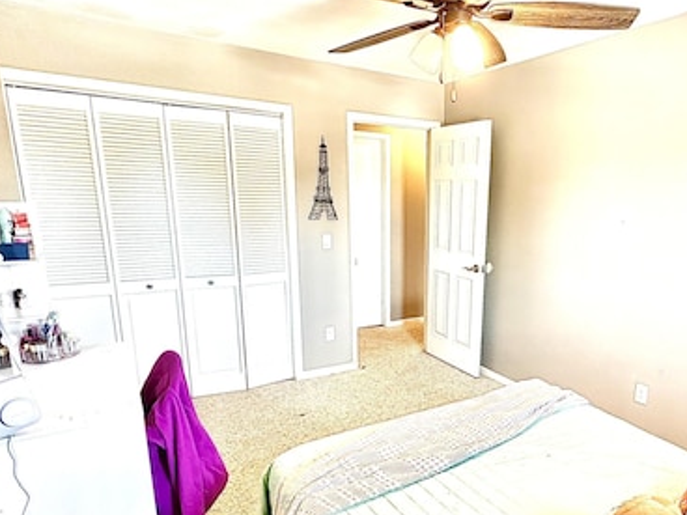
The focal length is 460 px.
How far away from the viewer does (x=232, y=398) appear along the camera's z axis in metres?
3.48

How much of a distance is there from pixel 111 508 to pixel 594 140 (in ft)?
9.65

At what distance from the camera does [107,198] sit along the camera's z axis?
323 centimetres

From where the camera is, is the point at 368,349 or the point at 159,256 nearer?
the point at 159,256

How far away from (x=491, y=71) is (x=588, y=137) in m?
1.05

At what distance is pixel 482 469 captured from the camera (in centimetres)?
143

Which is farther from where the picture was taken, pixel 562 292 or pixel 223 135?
pixel 223 135

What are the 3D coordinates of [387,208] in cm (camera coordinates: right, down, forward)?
(52, -49, 492)

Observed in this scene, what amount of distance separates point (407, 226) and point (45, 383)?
396 centimetres

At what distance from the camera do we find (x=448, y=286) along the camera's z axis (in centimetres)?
381

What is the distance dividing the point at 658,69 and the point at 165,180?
2999mm

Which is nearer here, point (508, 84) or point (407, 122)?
point (508, 84)

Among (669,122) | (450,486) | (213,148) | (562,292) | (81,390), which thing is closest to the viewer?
(450,486)

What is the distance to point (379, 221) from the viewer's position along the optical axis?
4980 millimetres

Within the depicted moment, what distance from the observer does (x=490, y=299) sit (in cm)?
357

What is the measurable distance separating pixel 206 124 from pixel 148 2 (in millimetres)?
747

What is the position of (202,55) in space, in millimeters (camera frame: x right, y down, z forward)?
(-805, -1228, 3299)

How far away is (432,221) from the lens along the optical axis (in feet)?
13.1

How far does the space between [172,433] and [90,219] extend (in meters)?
1.92

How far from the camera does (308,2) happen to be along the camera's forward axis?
8.31 ft

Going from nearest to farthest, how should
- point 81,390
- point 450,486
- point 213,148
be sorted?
point 450,486 → point 81,390 → point 213,148

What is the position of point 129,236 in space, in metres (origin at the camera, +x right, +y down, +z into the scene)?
(-1.28, -0.10, 3.30)

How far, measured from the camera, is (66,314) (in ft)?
10.6
